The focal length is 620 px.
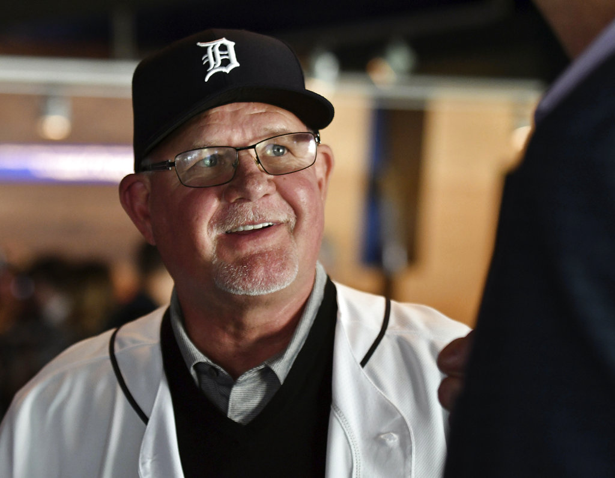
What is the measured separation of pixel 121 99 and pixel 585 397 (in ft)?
18.9

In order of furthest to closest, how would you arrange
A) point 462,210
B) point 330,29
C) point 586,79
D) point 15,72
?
point 462,210 > point 330,29 > point 15,72 > point 586,79

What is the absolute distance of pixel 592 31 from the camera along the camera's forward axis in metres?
0.46

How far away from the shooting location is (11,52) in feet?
19.0

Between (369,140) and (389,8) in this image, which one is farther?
(369,140)

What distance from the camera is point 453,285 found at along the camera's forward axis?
637 cm

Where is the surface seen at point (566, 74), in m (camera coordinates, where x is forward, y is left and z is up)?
(0.41, -0.17, 0.11)

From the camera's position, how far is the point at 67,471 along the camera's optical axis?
4.37 feet

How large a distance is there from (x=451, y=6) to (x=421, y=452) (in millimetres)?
3943

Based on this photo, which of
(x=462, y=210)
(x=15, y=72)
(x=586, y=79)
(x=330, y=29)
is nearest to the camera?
(x=586, y=79)

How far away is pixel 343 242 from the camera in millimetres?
6164

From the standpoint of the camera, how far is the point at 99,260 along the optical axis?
5.64m

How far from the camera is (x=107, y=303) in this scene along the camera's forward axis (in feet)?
14.6

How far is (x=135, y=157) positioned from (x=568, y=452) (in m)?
1.29

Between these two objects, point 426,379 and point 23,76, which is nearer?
point 426,379

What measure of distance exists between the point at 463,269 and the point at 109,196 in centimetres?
357

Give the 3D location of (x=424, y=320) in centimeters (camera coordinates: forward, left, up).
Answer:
(143, -27, -19)

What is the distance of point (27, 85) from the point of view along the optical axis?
454 centimetres

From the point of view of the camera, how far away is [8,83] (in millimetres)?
4578

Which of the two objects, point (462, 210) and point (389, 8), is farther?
point (462, 210)

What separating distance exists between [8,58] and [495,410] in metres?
4.83

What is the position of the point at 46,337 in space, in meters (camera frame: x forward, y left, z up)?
(3.80, 1.60, -0.60)

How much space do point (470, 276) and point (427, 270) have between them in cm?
48
